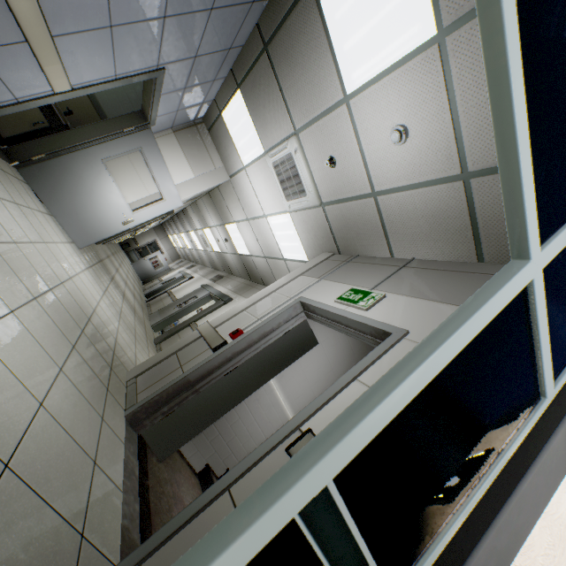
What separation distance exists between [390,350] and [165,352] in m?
2.76

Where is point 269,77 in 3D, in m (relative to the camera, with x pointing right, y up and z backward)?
(-0.18, 2.64, -3.63)

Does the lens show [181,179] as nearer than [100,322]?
No

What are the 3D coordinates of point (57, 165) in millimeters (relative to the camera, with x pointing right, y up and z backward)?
(-3464, 1803, -4355)

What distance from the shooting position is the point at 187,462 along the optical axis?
374 cm

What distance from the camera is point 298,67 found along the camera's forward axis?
3162 millimetres

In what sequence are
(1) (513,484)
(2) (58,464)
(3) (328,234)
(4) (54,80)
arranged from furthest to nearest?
(3) (328,234)
(4) (54,80)
(2) (58,464)
(1) (513,484)

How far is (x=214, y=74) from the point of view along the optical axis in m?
4.18

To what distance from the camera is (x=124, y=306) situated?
631cm

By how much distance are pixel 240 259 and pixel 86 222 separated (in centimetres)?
448

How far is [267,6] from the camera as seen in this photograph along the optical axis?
3.09 metres

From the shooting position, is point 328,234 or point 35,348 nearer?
point 35,348

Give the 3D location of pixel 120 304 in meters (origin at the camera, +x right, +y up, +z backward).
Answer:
(-3.45, -0.46, -6.01)

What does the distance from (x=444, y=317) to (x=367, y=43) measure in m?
2.38

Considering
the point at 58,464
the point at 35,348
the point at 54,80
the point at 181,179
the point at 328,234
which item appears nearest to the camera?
the point at 58,464

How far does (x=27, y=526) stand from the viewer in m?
1.09

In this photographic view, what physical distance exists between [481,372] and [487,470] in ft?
1.43

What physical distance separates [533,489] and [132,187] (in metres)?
6.48

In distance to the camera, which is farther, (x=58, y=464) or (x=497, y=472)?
(x=58, y=464)

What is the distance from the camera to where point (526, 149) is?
92 cm

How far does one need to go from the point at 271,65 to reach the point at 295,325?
3.22 metres

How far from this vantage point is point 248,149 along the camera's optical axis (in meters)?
5.02

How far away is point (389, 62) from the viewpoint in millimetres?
2350
